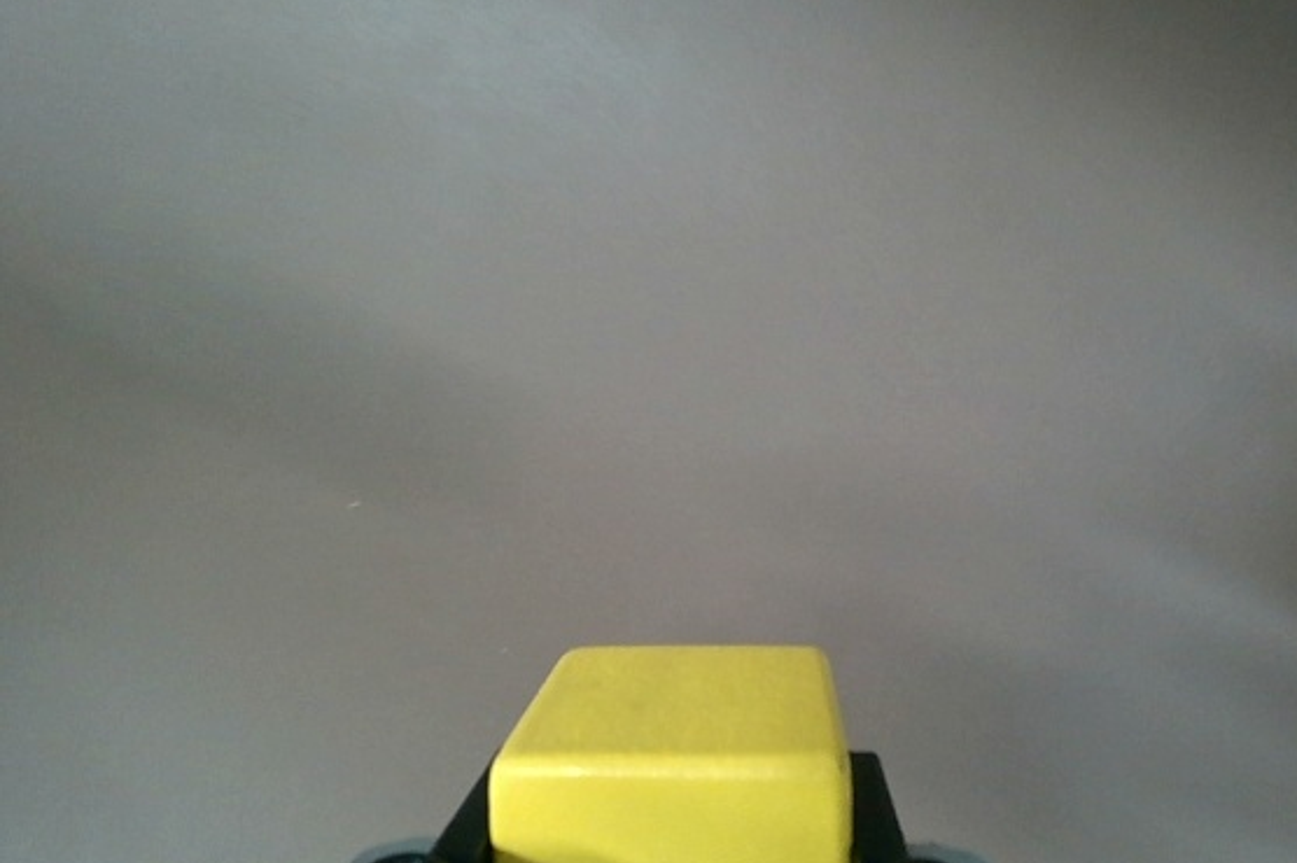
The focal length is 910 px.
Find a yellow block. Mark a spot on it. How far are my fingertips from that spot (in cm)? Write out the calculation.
Where the fingertips would meet: pixel (692, 801), depth ≈ 16.4 cm
Yellow block: pixel (670, 782), depth ≈ 12.4 cm
Forward = object depth − fingertip depth = 12.4 − 16.4 = -4.0 cm
Right of the fingertips ≈ 0.0 cm
Down from the fingertips ≈ -1.7 cm
Straight-line distance = √(forward² + right² + down²) = √((-4.0)² + 0.0² + (-1.7)²) = 4.3 cm
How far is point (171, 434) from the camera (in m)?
0.39
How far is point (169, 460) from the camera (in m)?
0.39
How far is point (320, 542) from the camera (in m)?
0.39
